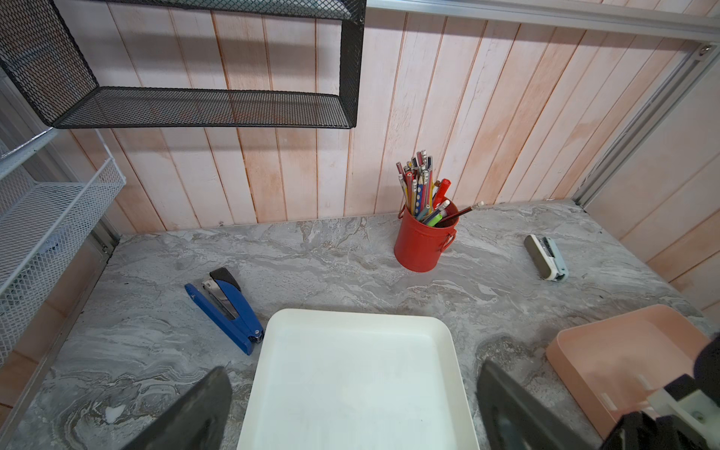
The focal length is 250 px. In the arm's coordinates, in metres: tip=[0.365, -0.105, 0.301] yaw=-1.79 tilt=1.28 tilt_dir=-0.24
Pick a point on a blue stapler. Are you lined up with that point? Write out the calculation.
Blue stapler: at (224, 309)
Going straight down, the gripper lands: below the image
Offset right in the image ~ -0.179 m
Offset up in the image ~ 0.166 m
Image right, in the arm's axes = (cos(yaw), sin(yaw)) = (cos(-1.79), sin(-1.79)) = (-0.217, -0.976)
Image up, in the arm's axes = (-sin(yaw), cos(yaw)) = (0.976, -0.217)
Move = offset right * image right + offset up * image up = -0.179 * (-0.217, -0.976) + 0.166 * (0.976, -0.217) = (0.201, 0.139) m
Target = tip + move = (0.365, -0.105) + (0.201, 0.139) = (0.566, 0.034) m
Distance to move = sqrt(0.201**2 + 0.139**2) = 0.244 m
Lined up (within 0.02 m)? 0.244 >= 0.02, so no
